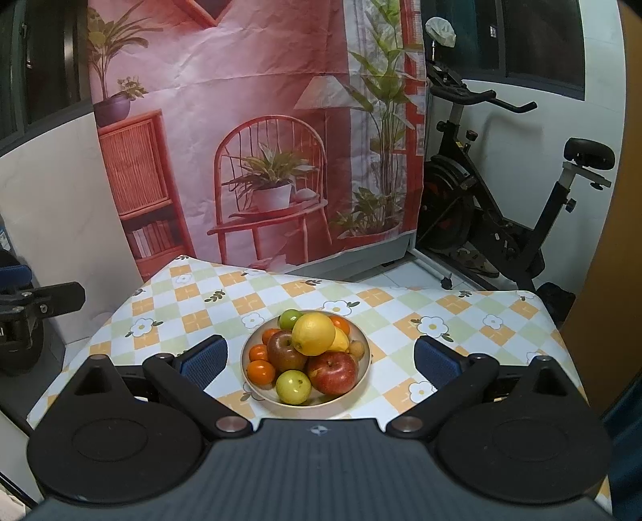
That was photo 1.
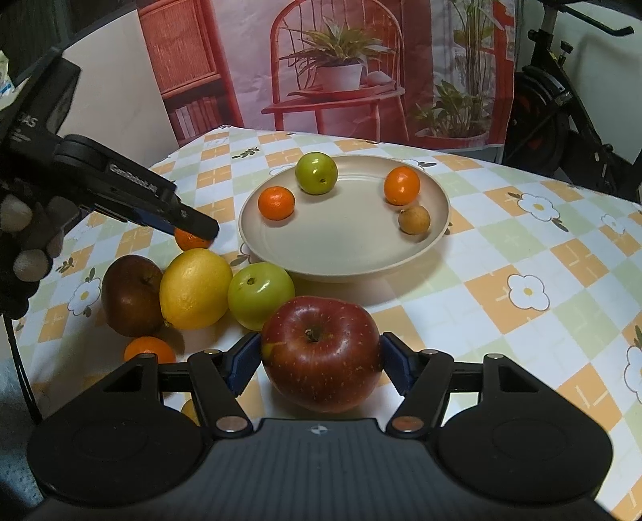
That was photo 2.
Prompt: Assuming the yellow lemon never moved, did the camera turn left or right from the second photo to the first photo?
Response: left

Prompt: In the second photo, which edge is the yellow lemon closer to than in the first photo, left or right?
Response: left

